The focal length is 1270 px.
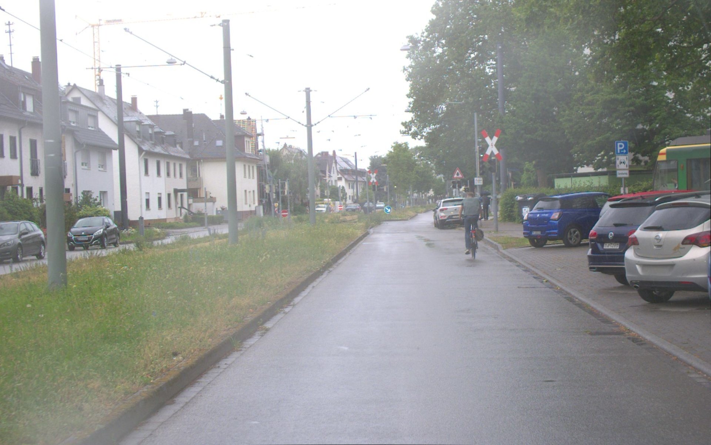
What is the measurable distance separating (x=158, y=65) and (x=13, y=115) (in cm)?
3177

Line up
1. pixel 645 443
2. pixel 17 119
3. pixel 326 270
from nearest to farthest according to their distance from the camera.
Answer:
1. pixel 645 443
2. pixel 326 270
3. pixel 17 119

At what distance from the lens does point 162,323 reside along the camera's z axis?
13.5 m

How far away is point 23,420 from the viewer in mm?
8273

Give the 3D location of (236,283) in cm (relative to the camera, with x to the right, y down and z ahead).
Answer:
(-184, 102, 2004)

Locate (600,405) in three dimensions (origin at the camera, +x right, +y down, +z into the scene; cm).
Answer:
(189, 143, 970)

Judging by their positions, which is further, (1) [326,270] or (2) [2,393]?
(1) [326,270]

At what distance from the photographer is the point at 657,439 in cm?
825

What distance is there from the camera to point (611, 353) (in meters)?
13.0

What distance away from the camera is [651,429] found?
8.70m

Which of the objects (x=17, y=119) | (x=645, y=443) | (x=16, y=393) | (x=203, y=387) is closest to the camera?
(x=645, y=443)

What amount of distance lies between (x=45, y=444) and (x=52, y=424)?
683mm

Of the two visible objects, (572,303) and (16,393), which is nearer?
(16,393)

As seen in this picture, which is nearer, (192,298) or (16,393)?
(16,393)

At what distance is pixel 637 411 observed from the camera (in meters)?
9.38

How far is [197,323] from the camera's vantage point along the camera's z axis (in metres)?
13.9

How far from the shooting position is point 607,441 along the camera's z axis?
8.20 m

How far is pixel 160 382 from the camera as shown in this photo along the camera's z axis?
9966mm

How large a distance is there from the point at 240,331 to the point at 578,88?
5322 cm

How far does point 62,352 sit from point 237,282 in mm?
9141

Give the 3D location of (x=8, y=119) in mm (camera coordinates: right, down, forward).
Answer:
(-18253, -5166, 67242)

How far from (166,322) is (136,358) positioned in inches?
112

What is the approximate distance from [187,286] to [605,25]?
17.4 m
